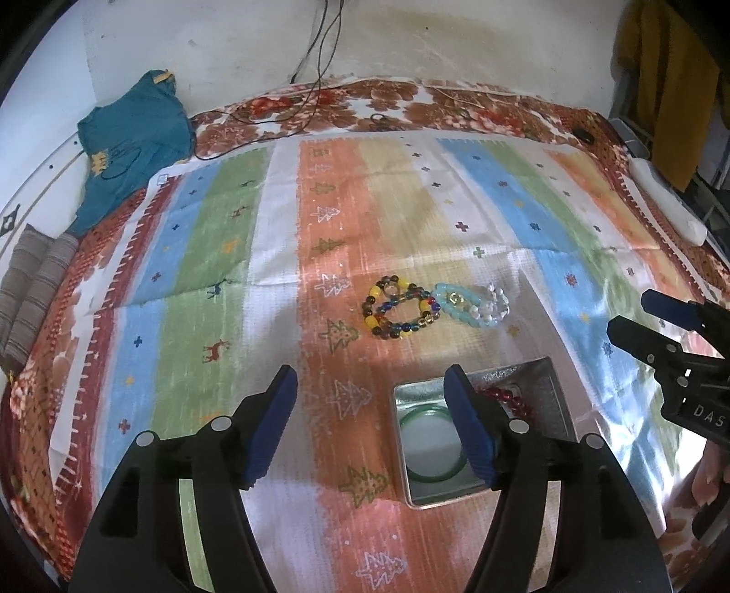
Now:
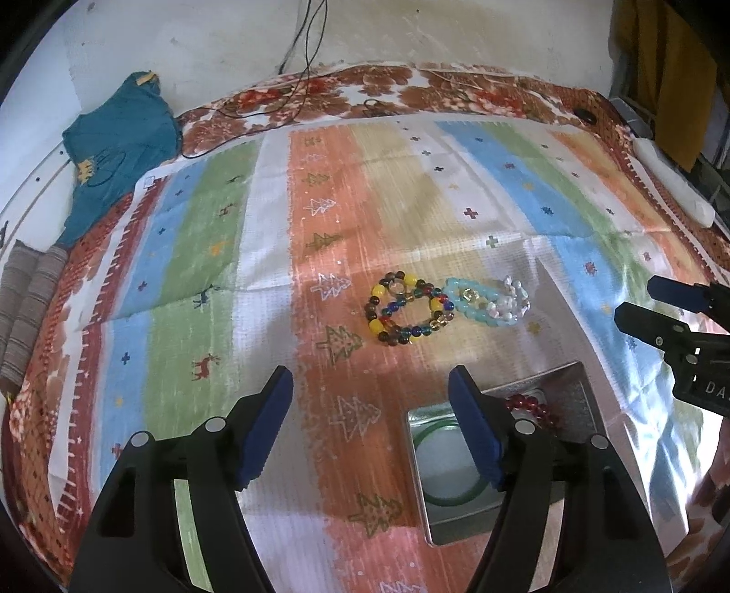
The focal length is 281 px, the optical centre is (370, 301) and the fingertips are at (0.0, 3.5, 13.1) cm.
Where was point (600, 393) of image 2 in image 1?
[571, 389]
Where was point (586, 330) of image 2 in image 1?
[561, 335]
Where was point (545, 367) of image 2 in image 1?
[520, 363]
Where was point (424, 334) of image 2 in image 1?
[413, 330]
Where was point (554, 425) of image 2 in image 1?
[527, 416]
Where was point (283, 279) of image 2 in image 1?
[290, 277]
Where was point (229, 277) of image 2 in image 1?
[241, 272]
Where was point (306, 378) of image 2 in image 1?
[308, 363]
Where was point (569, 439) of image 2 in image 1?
[549, 433]
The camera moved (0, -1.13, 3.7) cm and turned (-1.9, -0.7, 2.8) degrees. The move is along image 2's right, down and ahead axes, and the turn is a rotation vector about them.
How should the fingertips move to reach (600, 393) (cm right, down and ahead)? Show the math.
Same point in image 1: (571, 389)
Lens distortion: too large to triangulate
Estimated depth ~ 19.1 cm
Right of the camera ~ 22.2 cm
Down from the camera ~ 8.9 cm
From the fingertips = (right, down, depth) - fingertips = (22.2, 8.9, 19.1) - (0.0, 3.5, 13.1) = (22.2, 5.4, 6.0) cm
Between the fingers? no
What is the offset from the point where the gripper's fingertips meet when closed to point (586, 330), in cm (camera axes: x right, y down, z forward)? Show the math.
Same point in image 1: (561, 335)
Lens distortion: too large to triangulate
Estimated depth ~ 23.1 cm
Right of the camera ~ 22.8 cm
Down from the camera ~ 3.1 cm
From the fingertips = (right, down, depth) - fingertips = (22.8, 3.1, 23.1) - (0.0, 3.5, 13.1) = (22.8, -0.4, 10.0) cm
Between the fingers? no
